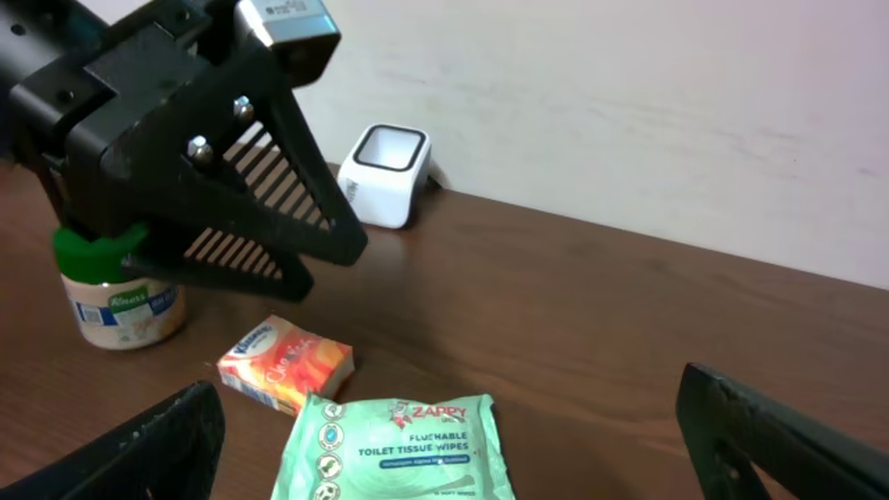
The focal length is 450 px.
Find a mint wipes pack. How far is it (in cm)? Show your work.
Pixel: (384, 449)
Edge pixels: (285, 447), (499, 447)
Size in the image = 499 − 285 = 214 px
Physical size ≈ 11.8 cm
Distance from the camera = focal length × physical size ÷ size in the image = 450 × 11.8 ÷ 214 = 24.8 cm
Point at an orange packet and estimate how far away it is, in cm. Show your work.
Pixel: (285, 363)
Edge pixels: (235, 345), (337, 388)
Size in the image = √((337 − 235)² + (388 − 345)²) = 111 px
Physical size ≈ 7.3 cm
Distance from the camera = focal length × physical size ÷ size in the image = 450 × 7.3 ÷ 111 = 29.6 cm
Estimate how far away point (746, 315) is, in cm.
44.3
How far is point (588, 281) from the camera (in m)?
0.468
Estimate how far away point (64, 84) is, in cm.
12.1
